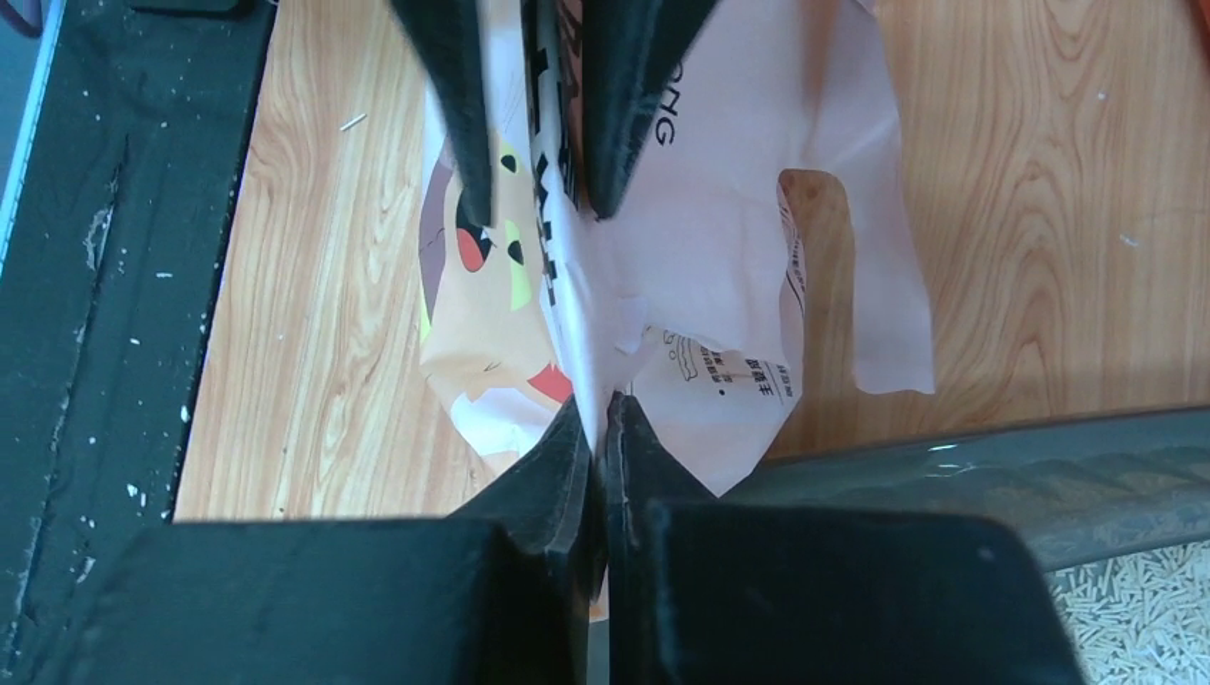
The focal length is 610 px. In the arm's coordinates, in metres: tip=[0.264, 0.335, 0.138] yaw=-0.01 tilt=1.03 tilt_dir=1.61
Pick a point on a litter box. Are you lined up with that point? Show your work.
Litter box: pixel (999, 480)
Going straight down, the gripper lands at: (610, 421)
Gap right in the picture ≈ 0.120 m
Gap up in the picture ≈ -0.020 m
Picture right, in the arm's axes = (cos(yaw), sin(yaw)) = (cos(-0.01), sin(-0.01)) = (1.000, -0.010)
Picture up, in the arm's axes = (-sin(yaw), cos(yaw)) = (0.010, 1.000)
Move = gap right × picture right + gap up × picture up = 0.120 × (1.000, -0.010) + (-0.020) × (0.010, 1.000) = (0.120, -0.021) m
New position = tip + move = (0.264, 0.335) + (0.120, -0.021) = (0.384, 0.314) m
Distance to move = √(0.120² + (-0.021)²) = 0.122 m
Lined up (within 0.02 m)? 0.122 ≥ 0.02, so no
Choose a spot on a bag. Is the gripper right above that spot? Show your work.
Bag: pixel (712, 259)
Going straight down, the gripper lands at: (610, 421)
Gap right in the picture ≈ 0.036 m
Gap up in the picture ≈ 0.041 m
Picture right, in the arm's axes = (cos(yaw), sin(yaw)) = (cos(-0.01), sin(-0.01)) = (1.000, -0.010)
Picture up, in the arm's axes = (-sin(yaw), cos(yaw)) = (0.010, 1.000)
Move = gap right × picture right + gap up × picture up = 0.036 × (1.000, -0.010) + 0.041 × (0.010, 1.000) = (0.036, 0.041) m
New position = tip + move = (0.264, 0.335) + (0.036, 0.041) = (0.300, 0.376) m
Distance to move = √(0.036² + 0.041²) = 0.055 m
Lined up (within 0.02 m)? 0.055 ≥ 0.02, so no
